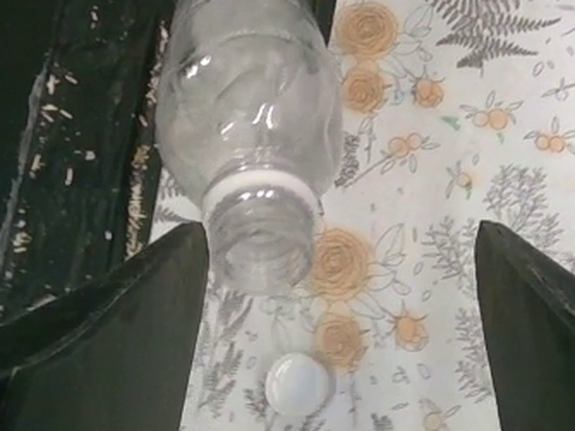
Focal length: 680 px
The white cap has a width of 3.3 cm.
